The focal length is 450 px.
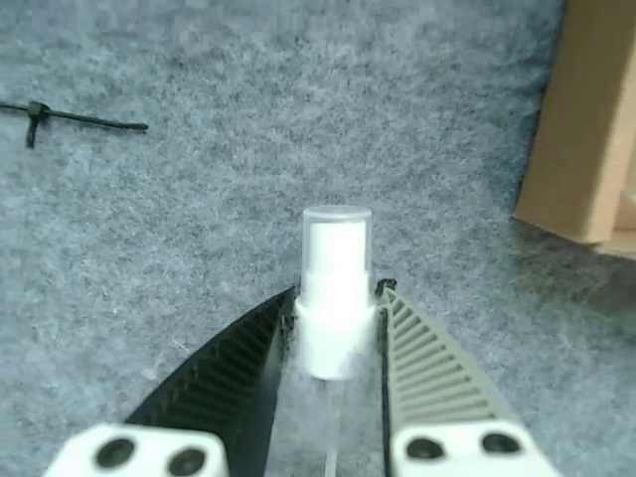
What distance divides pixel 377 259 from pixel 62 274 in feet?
0.35

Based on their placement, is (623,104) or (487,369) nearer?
(623,104)

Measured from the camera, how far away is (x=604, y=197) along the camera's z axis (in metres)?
0.10

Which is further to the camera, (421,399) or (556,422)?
(556,422)

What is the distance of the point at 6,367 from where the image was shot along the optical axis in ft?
0.53

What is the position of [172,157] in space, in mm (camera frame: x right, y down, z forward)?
(-46, -25, 142)

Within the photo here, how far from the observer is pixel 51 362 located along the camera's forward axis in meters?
0.16

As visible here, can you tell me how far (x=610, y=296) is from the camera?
0.471 feet

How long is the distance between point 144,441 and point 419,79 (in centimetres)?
11.5

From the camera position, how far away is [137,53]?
0.14 m

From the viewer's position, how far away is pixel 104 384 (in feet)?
0.53

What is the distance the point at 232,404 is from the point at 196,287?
66 mm

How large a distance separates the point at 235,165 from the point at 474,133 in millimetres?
74

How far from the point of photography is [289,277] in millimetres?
147

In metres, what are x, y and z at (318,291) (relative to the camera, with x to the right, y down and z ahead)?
(0.000, 0.014, 0.121)

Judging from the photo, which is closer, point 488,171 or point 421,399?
point 421,399

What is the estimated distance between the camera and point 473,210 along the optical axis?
0.459 feet

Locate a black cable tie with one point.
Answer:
(80, 119)
